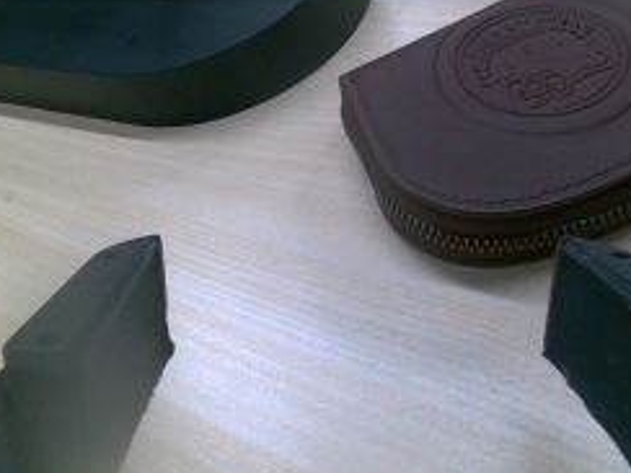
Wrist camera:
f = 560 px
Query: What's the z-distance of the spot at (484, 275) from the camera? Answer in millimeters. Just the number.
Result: 161
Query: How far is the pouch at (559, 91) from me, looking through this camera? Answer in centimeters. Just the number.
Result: 15.6
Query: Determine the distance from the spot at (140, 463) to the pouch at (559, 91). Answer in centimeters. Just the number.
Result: 15.6
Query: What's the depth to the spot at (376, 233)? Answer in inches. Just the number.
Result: 7.1
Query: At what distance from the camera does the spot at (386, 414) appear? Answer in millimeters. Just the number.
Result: 147
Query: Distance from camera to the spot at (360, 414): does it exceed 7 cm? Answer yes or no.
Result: yes
